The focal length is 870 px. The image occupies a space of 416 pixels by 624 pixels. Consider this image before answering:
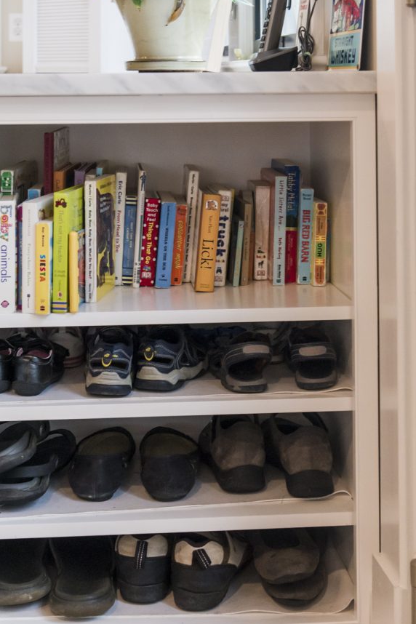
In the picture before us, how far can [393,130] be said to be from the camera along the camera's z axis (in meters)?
1.12

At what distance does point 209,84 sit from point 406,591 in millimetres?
725

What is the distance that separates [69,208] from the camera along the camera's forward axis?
126 cm

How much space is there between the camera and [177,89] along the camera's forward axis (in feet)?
3.89

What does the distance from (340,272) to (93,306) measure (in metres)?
0.40

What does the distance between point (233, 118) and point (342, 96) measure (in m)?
0.16

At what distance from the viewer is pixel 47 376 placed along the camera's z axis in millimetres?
1318

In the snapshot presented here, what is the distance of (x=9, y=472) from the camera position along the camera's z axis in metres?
1.30

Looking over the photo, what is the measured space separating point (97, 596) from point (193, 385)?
0.35m

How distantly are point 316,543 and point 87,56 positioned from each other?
2.42 m

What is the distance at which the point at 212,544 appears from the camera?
1.32m

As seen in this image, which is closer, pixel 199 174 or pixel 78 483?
pixel 78 483

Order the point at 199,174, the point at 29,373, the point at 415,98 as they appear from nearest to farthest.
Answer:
the point at 415,98
the point at 29,373
the point at 199,174

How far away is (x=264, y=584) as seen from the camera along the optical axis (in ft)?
4.31

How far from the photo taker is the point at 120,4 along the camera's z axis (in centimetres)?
141

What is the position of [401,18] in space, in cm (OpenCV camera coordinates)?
(24, -36, 109)

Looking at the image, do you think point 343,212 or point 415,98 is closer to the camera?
point 415,98

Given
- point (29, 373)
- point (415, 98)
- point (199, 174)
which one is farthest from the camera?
point (199, 174)

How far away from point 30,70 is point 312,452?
105 inches

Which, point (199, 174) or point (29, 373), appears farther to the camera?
point (199, 174)

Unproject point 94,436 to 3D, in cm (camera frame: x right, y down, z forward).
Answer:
(-20, 22, 152)

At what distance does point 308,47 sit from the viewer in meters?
1.48

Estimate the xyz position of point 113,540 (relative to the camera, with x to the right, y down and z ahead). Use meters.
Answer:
(-0.16, 0.38, 1.44)
